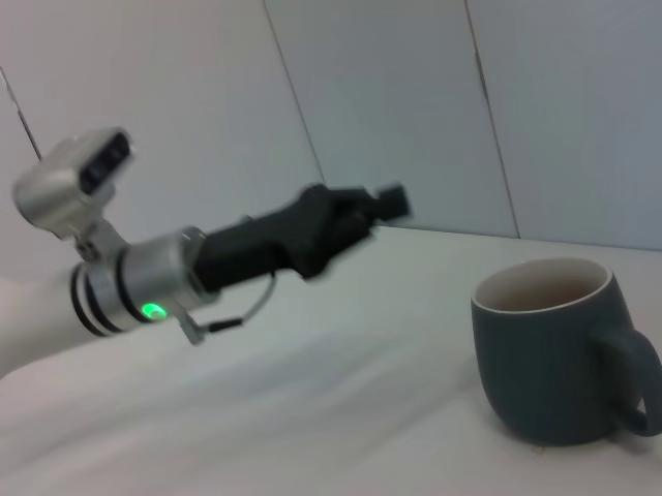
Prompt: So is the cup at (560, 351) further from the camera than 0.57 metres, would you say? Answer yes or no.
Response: no

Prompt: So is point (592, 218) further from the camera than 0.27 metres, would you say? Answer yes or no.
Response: yes

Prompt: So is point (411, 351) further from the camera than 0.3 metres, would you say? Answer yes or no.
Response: yes

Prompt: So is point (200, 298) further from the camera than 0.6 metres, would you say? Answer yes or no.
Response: no

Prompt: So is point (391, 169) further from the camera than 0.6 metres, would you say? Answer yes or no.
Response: yes

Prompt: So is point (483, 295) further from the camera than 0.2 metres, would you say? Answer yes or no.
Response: yes

